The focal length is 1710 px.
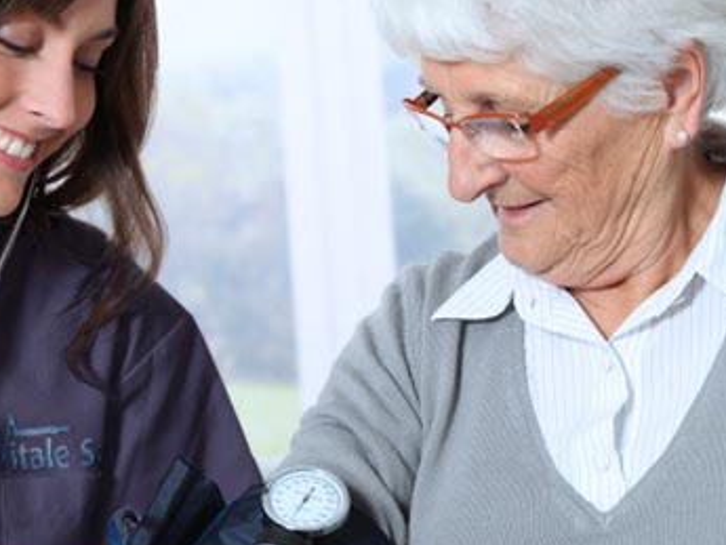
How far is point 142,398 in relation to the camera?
186 centimetres

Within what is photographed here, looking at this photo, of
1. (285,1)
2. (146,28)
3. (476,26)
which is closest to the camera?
(476,26)

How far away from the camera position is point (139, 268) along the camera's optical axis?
6.17 feet

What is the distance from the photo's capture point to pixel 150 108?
6.11 ft

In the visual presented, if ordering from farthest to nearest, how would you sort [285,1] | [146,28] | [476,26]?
1. [285,1]
2. [146,28]
3. [476,26]

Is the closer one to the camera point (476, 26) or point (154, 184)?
point (476, 26)

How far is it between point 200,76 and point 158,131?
0.17 meters

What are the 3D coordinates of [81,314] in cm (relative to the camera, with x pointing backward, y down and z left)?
(-183, 4, 30)

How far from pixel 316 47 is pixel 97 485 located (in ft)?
7.24

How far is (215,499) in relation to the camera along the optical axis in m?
1.55

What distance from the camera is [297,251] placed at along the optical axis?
3.92 metres

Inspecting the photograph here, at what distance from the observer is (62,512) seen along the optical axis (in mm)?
1788

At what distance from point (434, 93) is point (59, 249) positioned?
0.57 m

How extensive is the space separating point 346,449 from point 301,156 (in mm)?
2386

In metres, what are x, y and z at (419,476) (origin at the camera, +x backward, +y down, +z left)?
(-1.56, 0.19, -0.05)

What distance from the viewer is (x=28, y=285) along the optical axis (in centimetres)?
184

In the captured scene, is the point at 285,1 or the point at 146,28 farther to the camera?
the point at 285,1

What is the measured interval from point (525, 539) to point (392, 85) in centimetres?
255

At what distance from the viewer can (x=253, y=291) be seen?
4.02 metres

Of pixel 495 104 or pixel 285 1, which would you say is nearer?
pixel 495 104

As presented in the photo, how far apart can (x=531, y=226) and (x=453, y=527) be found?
273mm

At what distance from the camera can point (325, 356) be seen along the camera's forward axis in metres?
3.93

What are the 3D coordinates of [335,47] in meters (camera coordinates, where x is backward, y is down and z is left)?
(-3.89, -0.51, 0.06)
